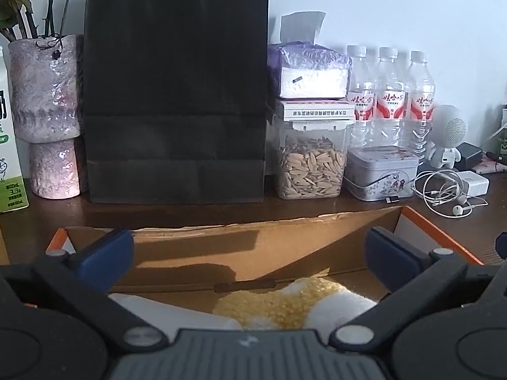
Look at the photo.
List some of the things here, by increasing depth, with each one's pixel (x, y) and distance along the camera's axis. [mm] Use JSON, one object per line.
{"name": "yellow and white plush toy", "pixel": [323, 305], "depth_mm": 205}
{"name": "cardboard box", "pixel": [193, 268], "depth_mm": 312}
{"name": "ceramic flower vase", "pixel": [45, 74], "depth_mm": 430}
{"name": "plastic jar of seeds", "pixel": [313, 139], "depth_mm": 504}
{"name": "clear plastic water bottle", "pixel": [390, 107], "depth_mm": 576}
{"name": "clear plastic water bottle", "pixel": [421, 86], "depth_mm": 578}
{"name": "clear plastic water bottle", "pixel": [362, 91], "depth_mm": 579}

